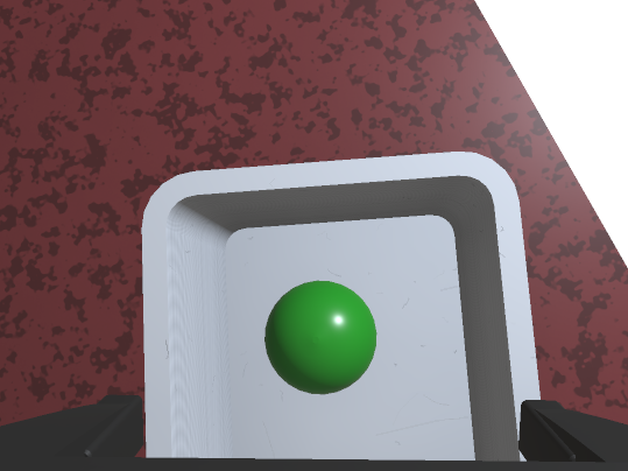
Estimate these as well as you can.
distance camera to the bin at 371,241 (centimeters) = 20.4
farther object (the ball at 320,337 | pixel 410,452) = pixel 410,452
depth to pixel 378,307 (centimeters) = 20.0
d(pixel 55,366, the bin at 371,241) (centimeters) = 13.8
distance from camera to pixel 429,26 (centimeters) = 21.7
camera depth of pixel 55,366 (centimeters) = 21.3
